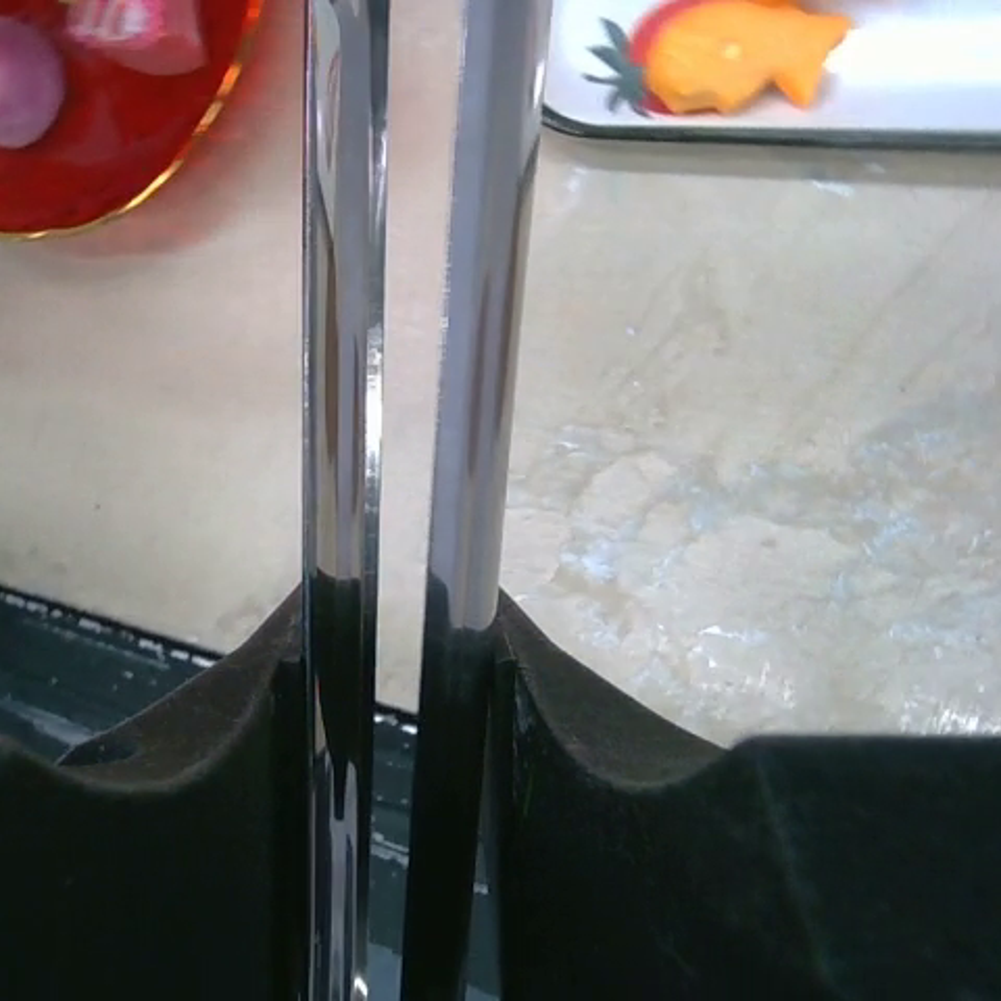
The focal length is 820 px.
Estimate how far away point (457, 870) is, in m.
0.106
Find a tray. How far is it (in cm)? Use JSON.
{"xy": [926, 71], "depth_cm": 26.2}
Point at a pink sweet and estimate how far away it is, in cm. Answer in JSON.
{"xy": [149, 36], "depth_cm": 32.5}
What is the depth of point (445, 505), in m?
0.098
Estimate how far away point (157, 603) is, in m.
0.409
